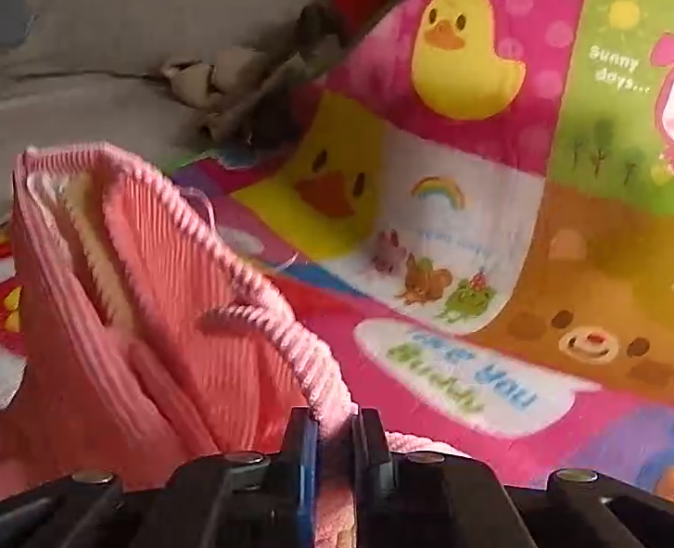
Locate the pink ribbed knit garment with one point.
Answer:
(173,339)

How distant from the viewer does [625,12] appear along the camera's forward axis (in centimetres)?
51.4

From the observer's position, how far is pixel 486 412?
39.1cm

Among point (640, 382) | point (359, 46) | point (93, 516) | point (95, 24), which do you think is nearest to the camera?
point (93, 516)

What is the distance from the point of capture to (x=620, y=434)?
14.75 inches

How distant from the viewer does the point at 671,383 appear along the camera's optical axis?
488 millimetres

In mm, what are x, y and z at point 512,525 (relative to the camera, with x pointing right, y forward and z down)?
(21, 77, 30)

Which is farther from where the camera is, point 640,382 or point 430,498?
point 640,382

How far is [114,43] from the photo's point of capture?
140.4 centimetres

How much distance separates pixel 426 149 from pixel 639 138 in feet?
0.67

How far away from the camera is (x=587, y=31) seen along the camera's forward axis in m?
0.53

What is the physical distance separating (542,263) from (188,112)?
0.74 metres

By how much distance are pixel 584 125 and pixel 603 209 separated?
7.4cm

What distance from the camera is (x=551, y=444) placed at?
1.203ft

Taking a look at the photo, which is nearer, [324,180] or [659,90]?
[659,90]

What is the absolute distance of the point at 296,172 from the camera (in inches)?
33.98

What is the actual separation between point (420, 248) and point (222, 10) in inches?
34.29

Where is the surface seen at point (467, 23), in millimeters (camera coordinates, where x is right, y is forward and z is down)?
(119, 594, -227)
